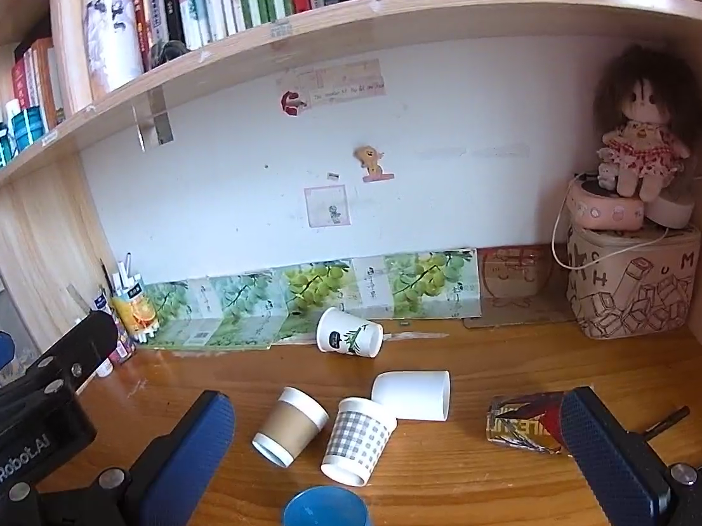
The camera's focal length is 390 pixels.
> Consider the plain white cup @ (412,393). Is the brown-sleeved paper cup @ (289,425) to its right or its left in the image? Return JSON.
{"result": "left"}
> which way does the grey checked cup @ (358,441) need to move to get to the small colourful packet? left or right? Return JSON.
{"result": "right"}
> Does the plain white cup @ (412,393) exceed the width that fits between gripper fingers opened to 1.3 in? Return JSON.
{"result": true}
